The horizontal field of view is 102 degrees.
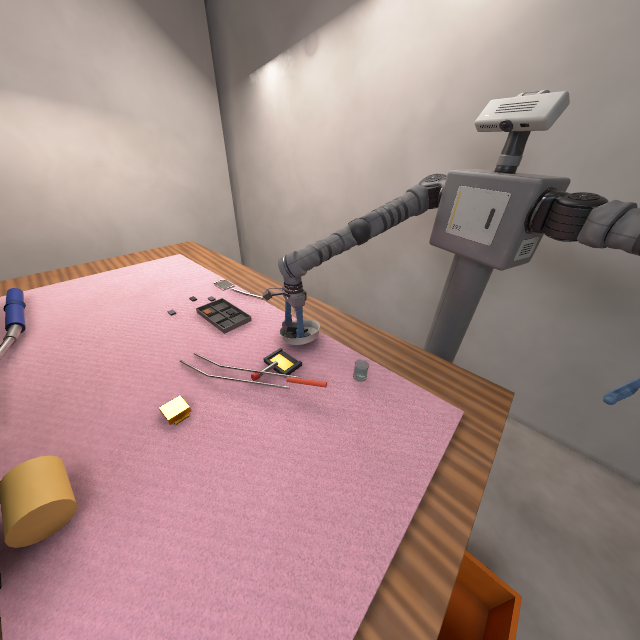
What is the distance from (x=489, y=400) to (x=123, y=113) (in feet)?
8.57

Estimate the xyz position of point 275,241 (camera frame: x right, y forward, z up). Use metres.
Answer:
(-0.415, 2.412, 0.733)

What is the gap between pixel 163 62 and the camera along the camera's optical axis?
1.76m

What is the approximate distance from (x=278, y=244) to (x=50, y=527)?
220.9 cm

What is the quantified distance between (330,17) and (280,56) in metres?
0.42

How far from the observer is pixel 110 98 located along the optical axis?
1646 mm

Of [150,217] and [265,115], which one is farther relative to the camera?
[150,217]

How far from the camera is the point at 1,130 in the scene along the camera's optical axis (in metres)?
1.39

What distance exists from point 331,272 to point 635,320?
164.0 centimetres

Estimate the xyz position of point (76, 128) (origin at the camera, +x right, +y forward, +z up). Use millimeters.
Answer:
(-1497, 1589, 1177)

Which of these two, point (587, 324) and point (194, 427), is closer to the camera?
point (194, 427)

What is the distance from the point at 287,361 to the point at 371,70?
155.6 centimetres

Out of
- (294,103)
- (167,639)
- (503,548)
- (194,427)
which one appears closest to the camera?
(167,639)

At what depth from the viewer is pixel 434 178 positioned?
101.3cm

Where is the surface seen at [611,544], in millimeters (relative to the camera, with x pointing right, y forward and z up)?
(1234, 1094, -951)

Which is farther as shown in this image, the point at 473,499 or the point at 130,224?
the point at 130,224

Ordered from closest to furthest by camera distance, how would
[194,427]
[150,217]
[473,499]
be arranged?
[473,499]
[194,427]
[150,217]

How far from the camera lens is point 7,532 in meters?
0.43

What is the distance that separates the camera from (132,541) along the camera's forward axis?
0.48 m

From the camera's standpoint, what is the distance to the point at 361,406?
2.477ft

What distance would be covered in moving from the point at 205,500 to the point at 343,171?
1798 mm

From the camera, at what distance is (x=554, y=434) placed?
57.77 inches

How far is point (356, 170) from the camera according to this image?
161.4 cm
